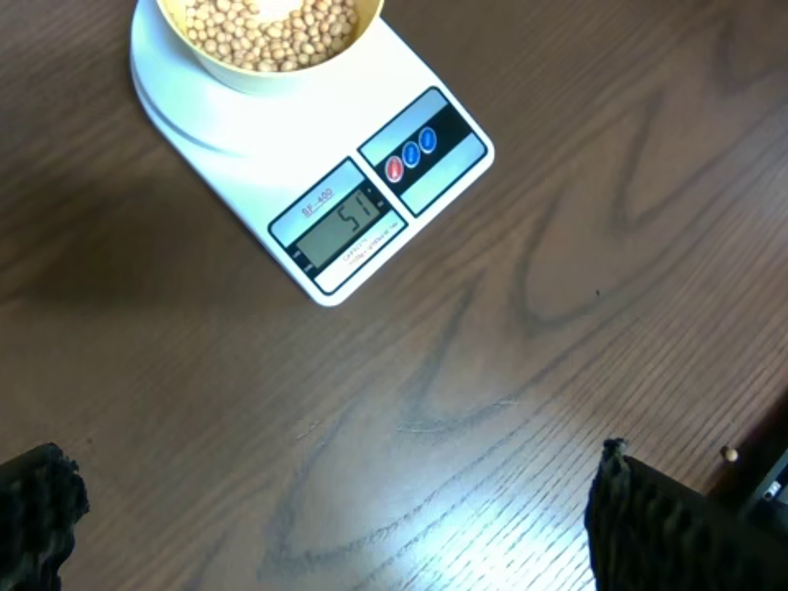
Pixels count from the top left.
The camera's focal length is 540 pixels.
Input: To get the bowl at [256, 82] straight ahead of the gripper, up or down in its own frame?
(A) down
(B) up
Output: B
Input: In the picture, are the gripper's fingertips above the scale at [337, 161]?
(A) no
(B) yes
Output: A
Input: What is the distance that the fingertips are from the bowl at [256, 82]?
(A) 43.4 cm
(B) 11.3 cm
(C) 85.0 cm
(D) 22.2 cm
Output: D
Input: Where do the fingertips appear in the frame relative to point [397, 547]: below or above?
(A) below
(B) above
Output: B
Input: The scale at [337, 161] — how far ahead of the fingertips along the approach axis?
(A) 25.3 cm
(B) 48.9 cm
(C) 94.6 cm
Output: A
